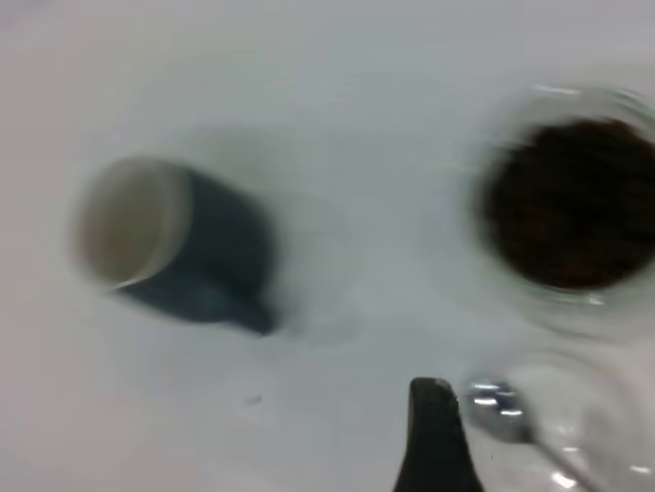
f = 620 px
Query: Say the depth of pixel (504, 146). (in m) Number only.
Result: 0.268
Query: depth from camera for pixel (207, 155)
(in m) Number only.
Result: 0.436
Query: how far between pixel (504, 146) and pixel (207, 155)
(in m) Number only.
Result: 0.232
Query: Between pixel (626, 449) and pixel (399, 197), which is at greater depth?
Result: pixel (399, 197)
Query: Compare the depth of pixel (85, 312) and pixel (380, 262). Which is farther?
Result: pixel (85, 312)
